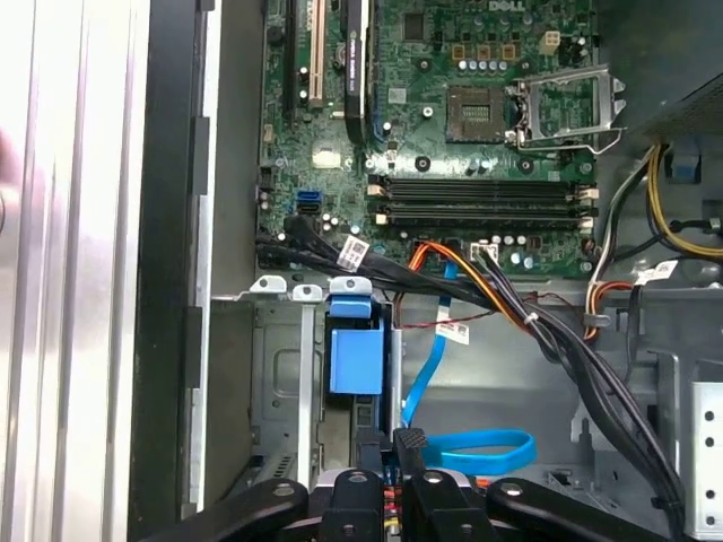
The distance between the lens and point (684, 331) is 23 centimeters.
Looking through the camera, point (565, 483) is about 32 centimeters away.
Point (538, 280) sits 33 centimeters from the camera.
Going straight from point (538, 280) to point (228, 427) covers 23 centimeters.
